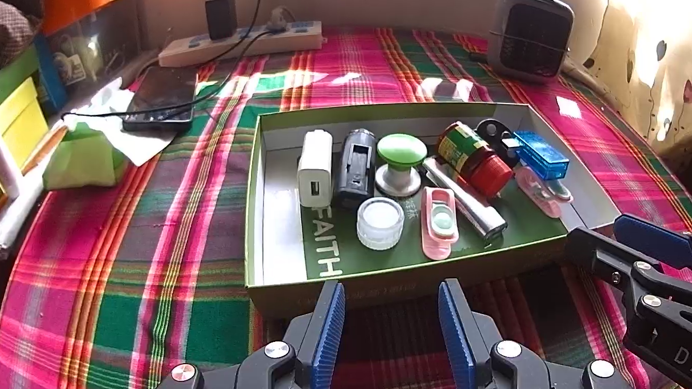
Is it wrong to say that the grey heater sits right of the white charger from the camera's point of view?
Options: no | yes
no

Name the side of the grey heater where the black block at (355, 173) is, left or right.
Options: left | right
left

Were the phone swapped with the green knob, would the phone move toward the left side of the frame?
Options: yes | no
no

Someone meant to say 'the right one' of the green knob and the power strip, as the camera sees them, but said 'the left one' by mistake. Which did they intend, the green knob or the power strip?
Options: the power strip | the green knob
the green knob

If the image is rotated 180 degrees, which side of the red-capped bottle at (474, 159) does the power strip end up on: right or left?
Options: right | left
right

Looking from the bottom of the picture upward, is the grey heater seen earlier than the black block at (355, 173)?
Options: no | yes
no

